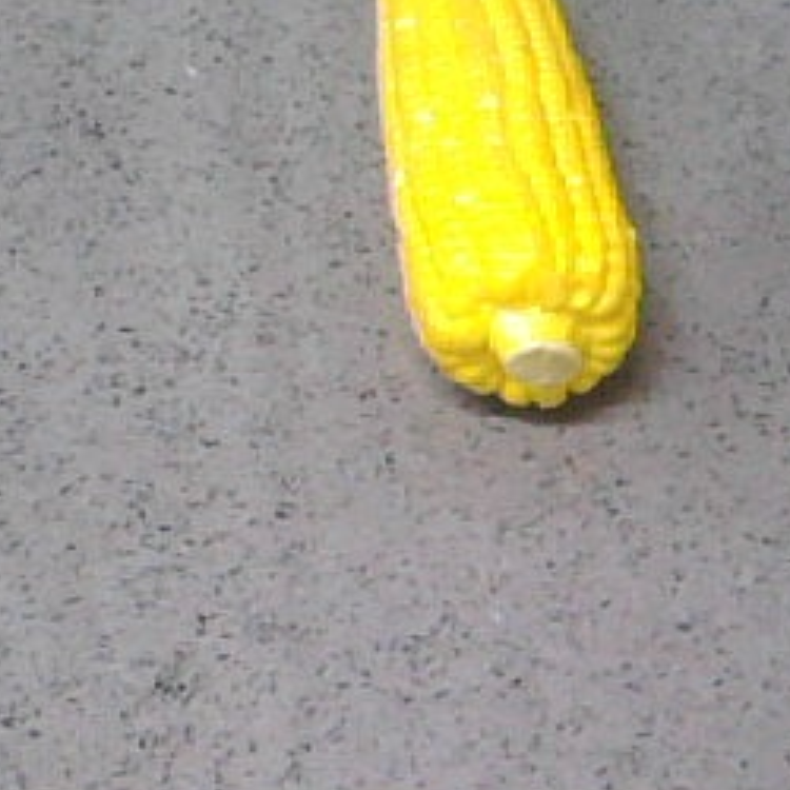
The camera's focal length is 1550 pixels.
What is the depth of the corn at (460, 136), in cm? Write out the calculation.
Physical size ≈ 4.8 cm
Edges: (386, 148), (599, 116)
Apparent size = sqrt((599 - 386)^2 + (148 - 116)^2) = 215 px
Distance = focal length * physical size / apparent size = 1550 * 4.8 / 215 = 34.6 cm
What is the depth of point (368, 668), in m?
0.309
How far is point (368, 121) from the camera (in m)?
0.402
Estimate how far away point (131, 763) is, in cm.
29.6
